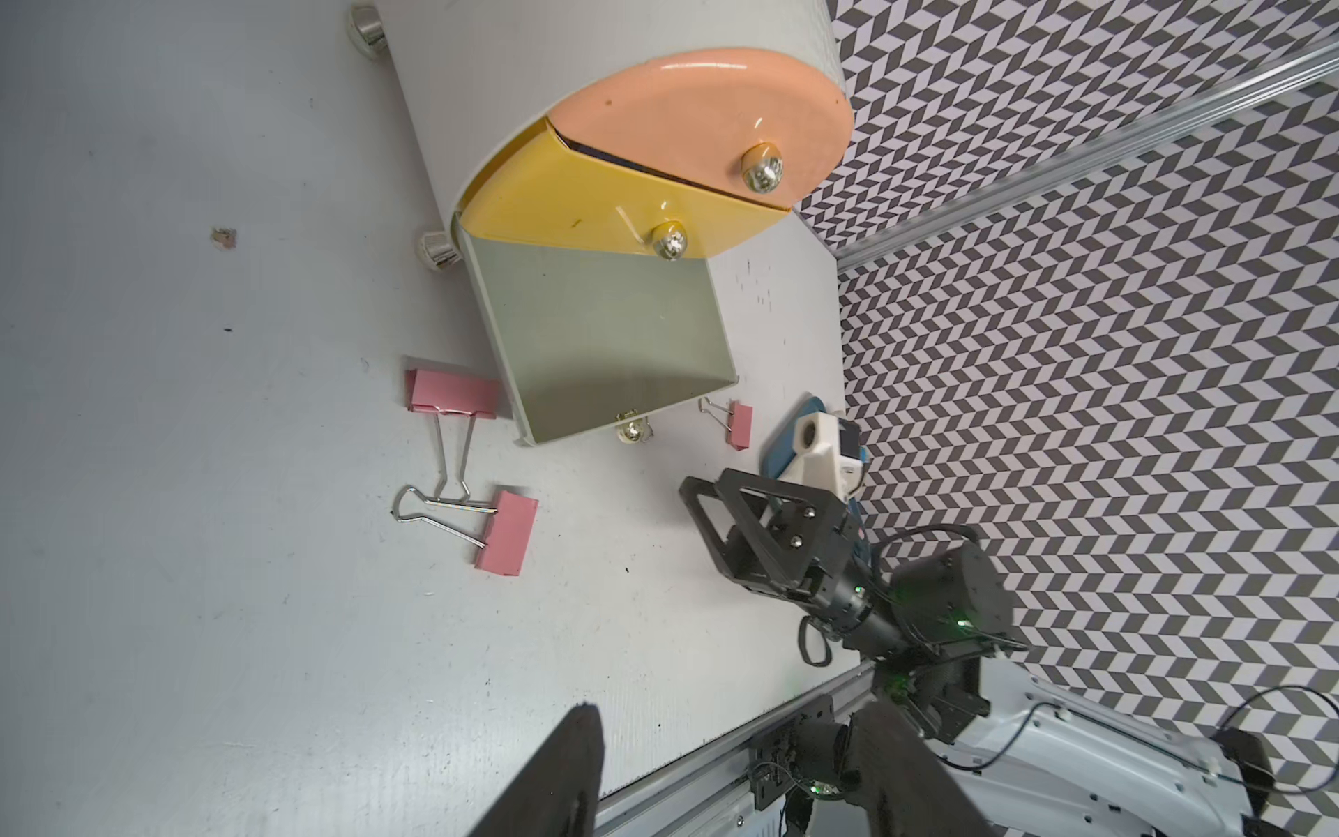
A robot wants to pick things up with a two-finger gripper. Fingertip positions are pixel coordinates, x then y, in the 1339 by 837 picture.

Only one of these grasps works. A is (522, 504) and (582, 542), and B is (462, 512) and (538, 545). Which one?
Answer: B

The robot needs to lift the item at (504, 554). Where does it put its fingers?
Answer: [[451, 520], [532, 539]]

